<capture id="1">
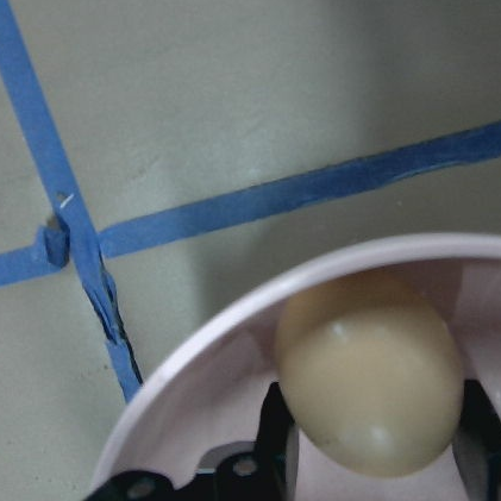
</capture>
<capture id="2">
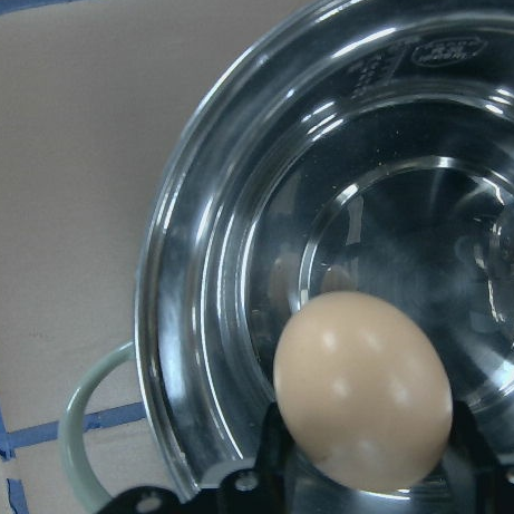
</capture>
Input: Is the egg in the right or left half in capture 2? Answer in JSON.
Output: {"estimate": "right"}
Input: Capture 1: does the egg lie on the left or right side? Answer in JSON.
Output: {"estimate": "right"}
